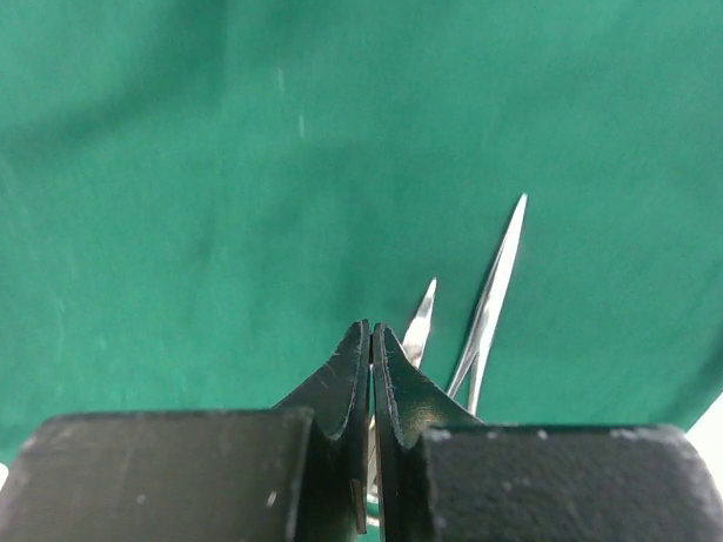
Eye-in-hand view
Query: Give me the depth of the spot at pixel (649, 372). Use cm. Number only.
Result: 16.2
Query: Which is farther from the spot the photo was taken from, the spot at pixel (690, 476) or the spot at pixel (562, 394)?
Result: spot at pixel (562, 394)
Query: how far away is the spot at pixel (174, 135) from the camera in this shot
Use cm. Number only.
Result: 14.3
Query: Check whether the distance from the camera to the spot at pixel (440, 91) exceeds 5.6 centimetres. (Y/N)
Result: Y
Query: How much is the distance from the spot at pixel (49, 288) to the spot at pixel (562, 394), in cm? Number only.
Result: 20.1
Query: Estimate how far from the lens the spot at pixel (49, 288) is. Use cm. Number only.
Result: 17.9
